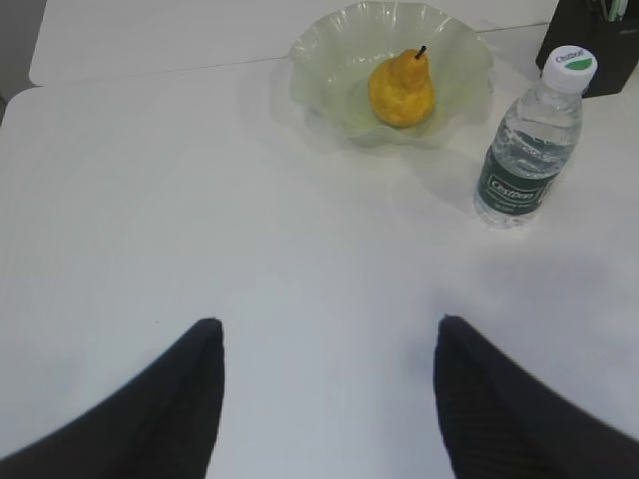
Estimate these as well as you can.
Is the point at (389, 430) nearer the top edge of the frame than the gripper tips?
No.
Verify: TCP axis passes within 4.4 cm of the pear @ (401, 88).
No.
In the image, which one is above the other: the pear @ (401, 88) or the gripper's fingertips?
The pear @ (401, 88).
